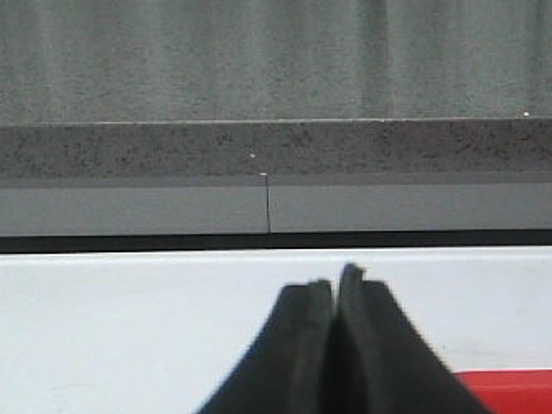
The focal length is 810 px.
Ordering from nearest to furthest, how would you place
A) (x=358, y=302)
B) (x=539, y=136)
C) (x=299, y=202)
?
(x=358, y=302), (x=539, y=136), (x=299, y=202)

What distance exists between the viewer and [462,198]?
56.1 cm

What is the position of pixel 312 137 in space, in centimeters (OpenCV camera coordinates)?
(2.4, -4.6, 53.7)

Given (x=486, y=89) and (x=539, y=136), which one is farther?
(x=486, y=89)

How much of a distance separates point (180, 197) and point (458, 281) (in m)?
0.200

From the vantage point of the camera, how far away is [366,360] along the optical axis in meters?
0.095

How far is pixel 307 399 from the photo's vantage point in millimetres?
87

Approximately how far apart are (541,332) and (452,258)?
0.099 metres

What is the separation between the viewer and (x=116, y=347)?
483mm

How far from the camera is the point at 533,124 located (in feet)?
1.708

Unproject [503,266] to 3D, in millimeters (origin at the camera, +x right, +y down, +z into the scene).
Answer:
(153, 40, 539)

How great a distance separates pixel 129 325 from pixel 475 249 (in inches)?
9.40

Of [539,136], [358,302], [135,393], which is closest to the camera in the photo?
[358,302]

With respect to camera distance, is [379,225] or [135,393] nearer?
[135,393]

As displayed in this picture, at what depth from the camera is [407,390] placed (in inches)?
3.45

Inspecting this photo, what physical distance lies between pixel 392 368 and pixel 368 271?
45.4 cm

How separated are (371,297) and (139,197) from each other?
0.474 meters

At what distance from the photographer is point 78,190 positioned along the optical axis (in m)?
0.575

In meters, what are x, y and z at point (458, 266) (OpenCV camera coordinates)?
(0.123, 0.040, 0.542)

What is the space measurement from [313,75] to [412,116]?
0.129 m

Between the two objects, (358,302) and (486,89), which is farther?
(486,89)

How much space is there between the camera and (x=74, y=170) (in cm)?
56.2

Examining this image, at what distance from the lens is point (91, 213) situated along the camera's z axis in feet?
1.919
